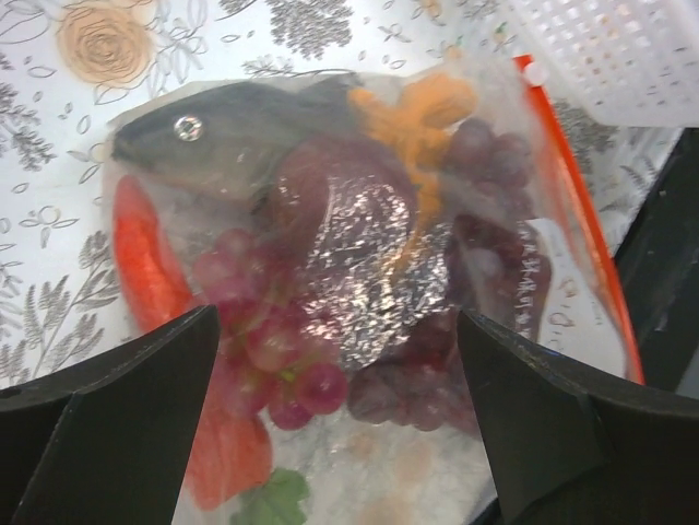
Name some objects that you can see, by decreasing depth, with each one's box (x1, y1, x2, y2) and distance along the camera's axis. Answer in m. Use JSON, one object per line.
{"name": "white plastic basket", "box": [509, 0, 699, 127], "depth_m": 0.246}
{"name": "clear plastic zip bag", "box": [105, 57, 639, 525], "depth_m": 0.160}

